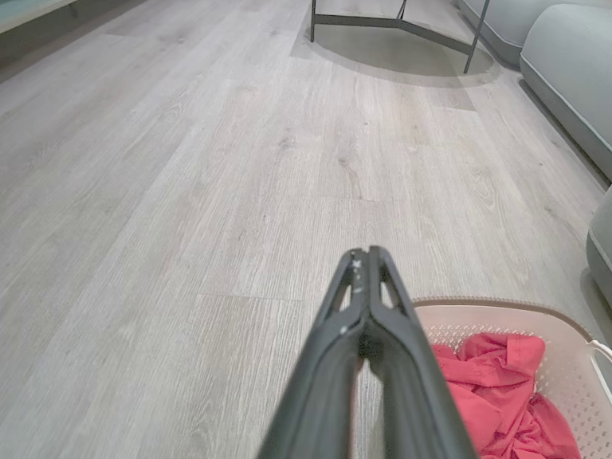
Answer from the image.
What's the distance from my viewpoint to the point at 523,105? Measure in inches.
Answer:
55.4 in
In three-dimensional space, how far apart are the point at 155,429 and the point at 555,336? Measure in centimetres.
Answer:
56.2 cm
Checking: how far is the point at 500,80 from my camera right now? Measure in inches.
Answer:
63.0 in
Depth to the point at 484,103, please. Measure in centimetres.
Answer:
141.1 cm
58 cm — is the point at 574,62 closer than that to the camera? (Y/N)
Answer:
N
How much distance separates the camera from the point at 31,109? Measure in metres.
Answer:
1.175 m
